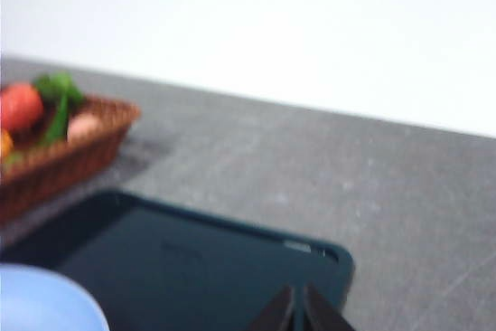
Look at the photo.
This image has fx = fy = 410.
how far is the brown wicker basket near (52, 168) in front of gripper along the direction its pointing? Still 0.261 meters.
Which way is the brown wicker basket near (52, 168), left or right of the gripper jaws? Left.
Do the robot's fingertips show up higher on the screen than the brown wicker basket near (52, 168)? No.
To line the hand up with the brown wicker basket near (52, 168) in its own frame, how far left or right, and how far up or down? Shift 0.226 meters to the left and 0.039 meters down.
